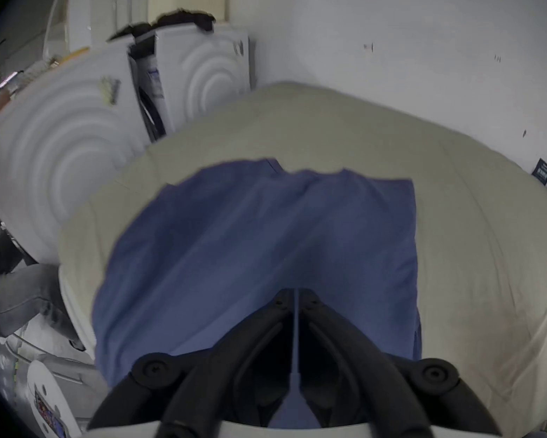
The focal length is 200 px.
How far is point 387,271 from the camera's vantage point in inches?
8.45

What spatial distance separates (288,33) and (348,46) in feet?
1.071

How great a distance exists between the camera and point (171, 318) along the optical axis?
198mm

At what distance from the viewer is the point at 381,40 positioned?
55.8 cm

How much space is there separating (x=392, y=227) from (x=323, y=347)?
24.0cm

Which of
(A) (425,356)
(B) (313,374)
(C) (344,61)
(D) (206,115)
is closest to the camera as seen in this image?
(B) (313,374)

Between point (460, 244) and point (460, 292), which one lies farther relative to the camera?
point (460, 244)

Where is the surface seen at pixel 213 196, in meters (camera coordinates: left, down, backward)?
(0.096, -0.035, -0.311)

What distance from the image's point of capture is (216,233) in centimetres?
26.9

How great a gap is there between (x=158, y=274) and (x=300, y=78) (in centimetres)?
109.6

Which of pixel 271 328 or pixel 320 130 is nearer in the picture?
pixel 271 328

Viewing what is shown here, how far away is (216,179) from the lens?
0.333 meters

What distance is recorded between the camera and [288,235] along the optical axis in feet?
0.855

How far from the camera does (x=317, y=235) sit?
0.839 feet

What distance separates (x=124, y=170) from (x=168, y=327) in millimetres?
397

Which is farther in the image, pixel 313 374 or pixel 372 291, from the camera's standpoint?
pixel 372 291

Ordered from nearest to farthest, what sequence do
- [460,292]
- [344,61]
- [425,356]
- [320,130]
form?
[425,356] → [460,292] → [320,130] → [344,61]

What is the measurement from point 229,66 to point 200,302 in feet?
3.133

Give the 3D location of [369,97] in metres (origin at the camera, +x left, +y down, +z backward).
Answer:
(-0.466, -0.609, -0.787)

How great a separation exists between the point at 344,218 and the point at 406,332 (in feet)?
0.566

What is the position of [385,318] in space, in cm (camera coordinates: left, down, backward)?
(-12.1, 11.4, -18.1)

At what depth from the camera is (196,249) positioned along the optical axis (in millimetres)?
254

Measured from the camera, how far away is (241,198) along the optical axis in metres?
0.302
